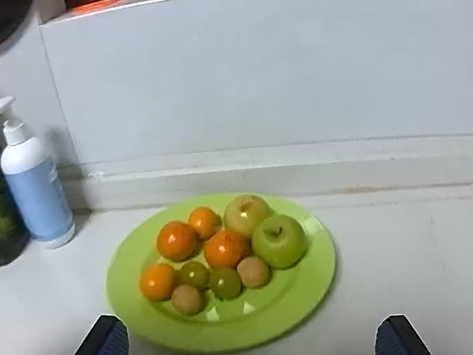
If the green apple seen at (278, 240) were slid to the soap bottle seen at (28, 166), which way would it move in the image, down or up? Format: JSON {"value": "up"}
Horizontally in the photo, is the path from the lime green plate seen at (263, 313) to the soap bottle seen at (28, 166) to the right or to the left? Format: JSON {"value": "left"}
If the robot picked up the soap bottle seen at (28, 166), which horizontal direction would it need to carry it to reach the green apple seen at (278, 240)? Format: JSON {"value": "right"}
